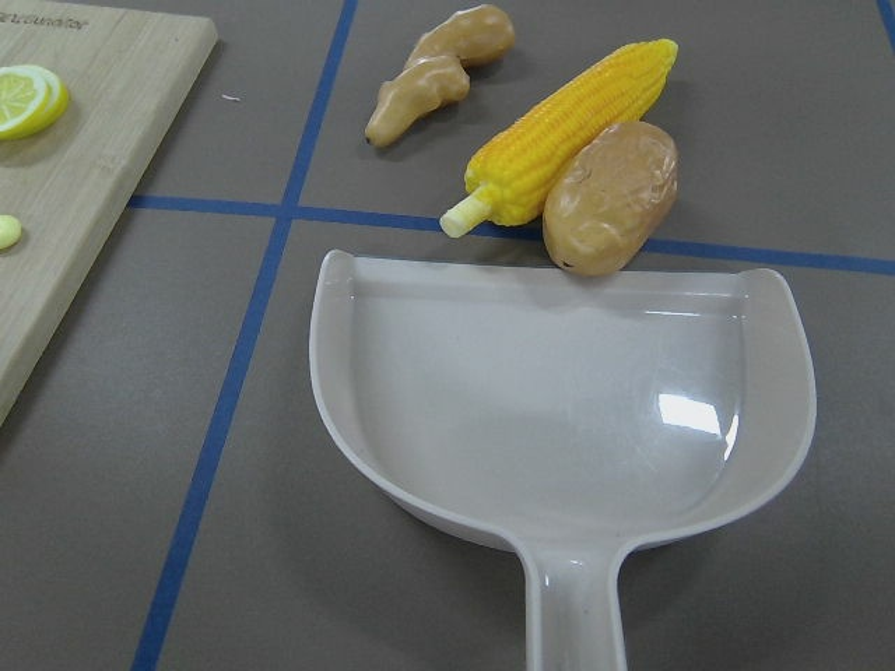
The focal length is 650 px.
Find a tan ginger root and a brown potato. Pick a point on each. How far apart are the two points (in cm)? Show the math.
Tan ginger root: pixel (477, 35), depth ≈ 42.1 cm
Brown potato: pixel (613, 195), depth ≈ 31.9 cm
Offset across the image ≈ 14.0 cm
Depth offset = 42.1 − 31.9 = 10.2 cm
Total distance = √(offset across the image² + depth offset²) = √(14.0² + 10.2²) = 17.3 cm
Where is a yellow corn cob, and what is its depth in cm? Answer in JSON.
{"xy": [511, 175], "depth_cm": 33.8}
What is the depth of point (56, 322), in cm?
34.5
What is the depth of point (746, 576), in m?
0.280
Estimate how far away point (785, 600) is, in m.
0.275
